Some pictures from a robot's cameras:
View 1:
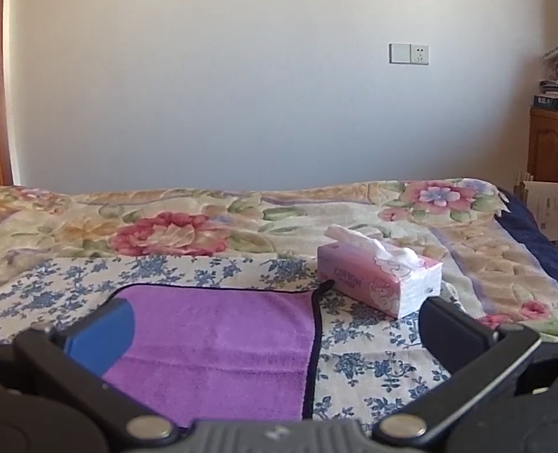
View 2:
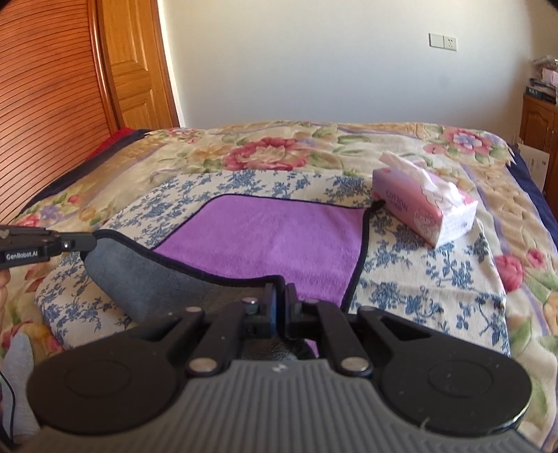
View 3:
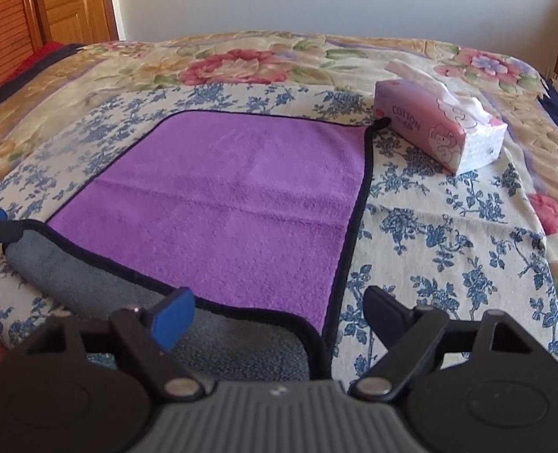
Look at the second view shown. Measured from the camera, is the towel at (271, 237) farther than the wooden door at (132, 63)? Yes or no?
No

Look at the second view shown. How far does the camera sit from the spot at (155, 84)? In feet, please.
5.2

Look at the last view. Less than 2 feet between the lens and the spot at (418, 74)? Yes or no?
Yes

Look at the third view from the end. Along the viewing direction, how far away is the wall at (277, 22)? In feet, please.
5.5

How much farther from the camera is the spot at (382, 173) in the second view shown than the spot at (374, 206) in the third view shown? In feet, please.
0.3

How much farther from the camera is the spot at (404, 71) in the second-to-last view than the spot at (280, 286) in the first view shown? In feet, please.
1.9

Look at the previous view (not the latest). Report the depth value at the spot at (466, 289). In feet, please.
0.8

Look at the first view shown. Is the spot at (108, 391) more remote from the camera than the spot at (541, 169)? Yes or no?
No

